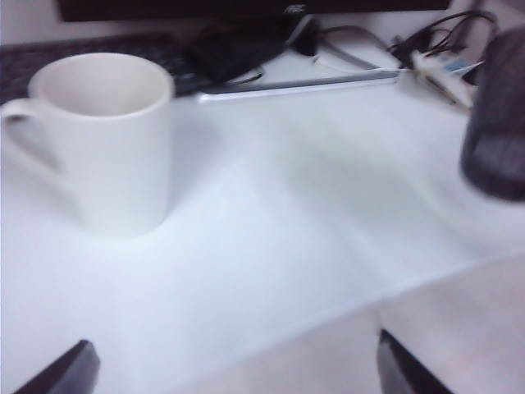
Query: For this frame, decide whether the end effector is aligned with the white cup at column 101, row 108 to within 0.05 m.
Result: no
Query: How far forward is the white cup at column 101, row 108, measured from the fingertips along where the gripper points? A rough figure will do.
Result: 23 cm in the pointing direction.
